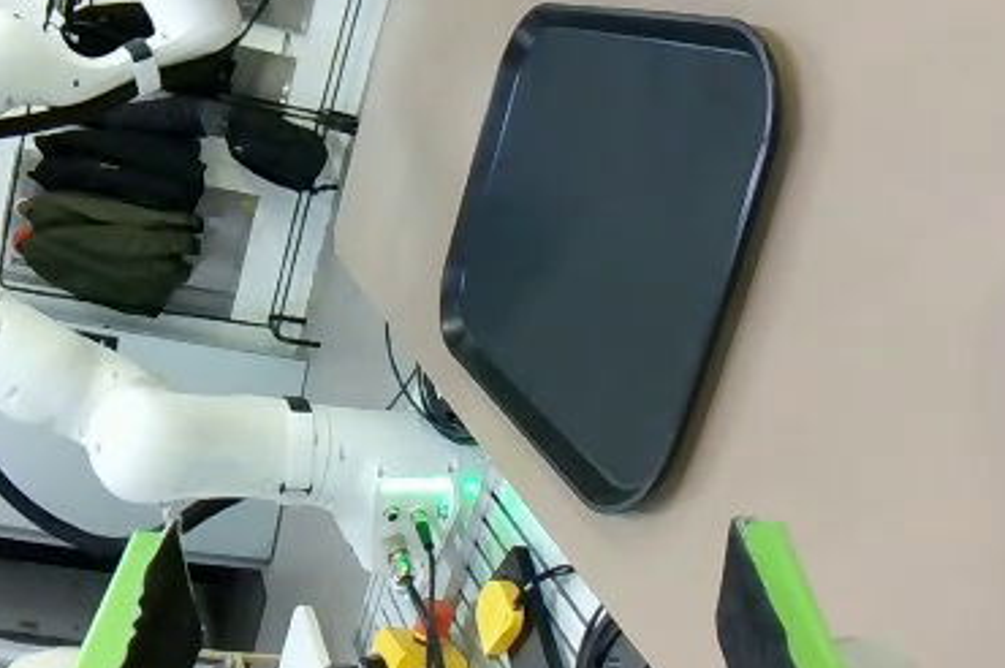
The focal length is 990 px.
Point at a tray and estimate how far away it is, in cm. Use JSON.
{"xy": [604, 237], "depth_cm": 57.4}
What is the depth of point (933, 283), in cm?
34.0
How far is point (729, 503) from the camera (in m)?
0.428
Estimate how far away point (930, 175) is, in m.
0.348
